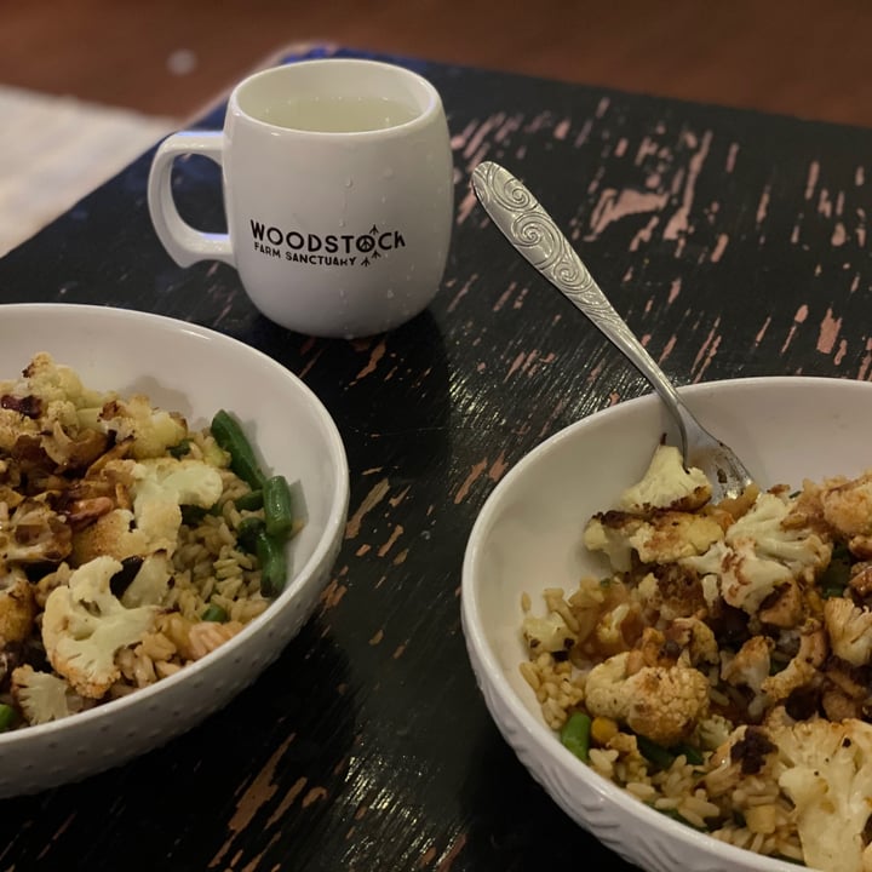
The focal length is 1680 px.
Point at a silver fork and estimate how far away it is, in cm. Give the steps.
Pixel: (601, 311)
Edges: (480, 164), (741, 491)
Apparent size = sqrt((741 - 480)^2 + (491 - 164)^2) = 418 px
True size: about 15.1 cm
Depth = focal length * true size / apparent size = 1680 * 15.1 / 418 = 60.7 cm
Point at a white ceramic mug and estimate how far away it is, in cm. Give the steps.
Pixel: (325, 194)
Edges: (153, 165), (451, 218)
Apparent size = sqrt((451 - 153)^2 + (218 - 165)^2) = 303 px
True size: about 11.6 cm
Depth = focal length * true size / apparent size = 1680 * 11.6 / 303 = 64.3 cm
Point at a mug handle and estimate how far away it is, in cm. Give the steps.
Pixel: (167, 208)
Edges: (177, 133), (189, 265)
Apparent size = sqrt((189 - 177)^2 + (265 - 133)^2) = 133 px
True size: about 5.3 cm
Depth = focal length * true size / apparent size = 1680 * 5.3 / 133 = 66.9 cm
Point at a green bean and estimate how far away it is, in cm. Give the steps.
Pixel: (237, 449)
Edges: (216, 412), (259, 488)
Apparent size = sqrt((259 - 216)^2 + (488 - 412)^2) = 87 px
True size: about 3.0 cm
Depth = focal length * true size / apparent size = 1680 * 3.0 / 87 = 57.9 cm
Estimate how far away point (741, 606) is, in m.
0.507
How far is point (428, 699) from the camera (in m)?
0.517
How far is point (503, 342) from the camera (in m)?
0.671
